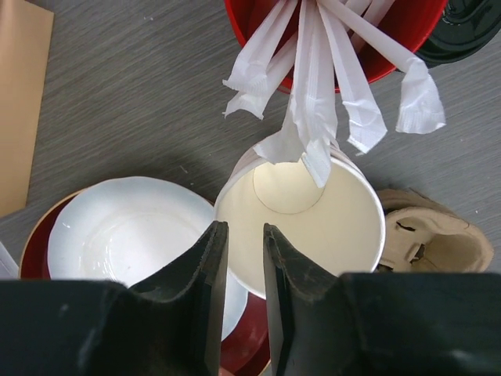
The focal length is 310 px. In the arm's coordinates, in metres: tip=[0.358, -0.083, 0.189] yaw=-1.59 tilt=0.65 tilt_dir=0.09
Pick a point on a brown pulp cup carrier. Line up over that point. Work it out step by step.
Brown pulp cup carrier: pixel (428, 239)
Where the gripper would land: (256, 183)
Offset right in the picture: about 0.158 m
Offset up in the picture: about -0.058 m
Picture right, in the arm's axes = (cos(yaw), sin(yaw)) = (cos(-1.59), sin(-1.59)) = (-0.019, -1.000)
Picture up, in the arm's axes = (-sin(yaw), cos(yaw)) = (1.000, -0.019)
Move = offset right * picture right + offset up * picture up = 0.158 * (-0.019, -1.000) + (-0.058) * (1.000, -0.019) = (-0.061, -0.157) m
Goal = tip + move = (0.358, -0.083) + (-0.061, -0.157) = (0.297, -0.240) m
Length of the move = sqrt((-0.061)^2 + (-0.157)^2) = 0.168 m
Lined up before the move (within 0.02 m)? 0.168 >= 0.02, so no
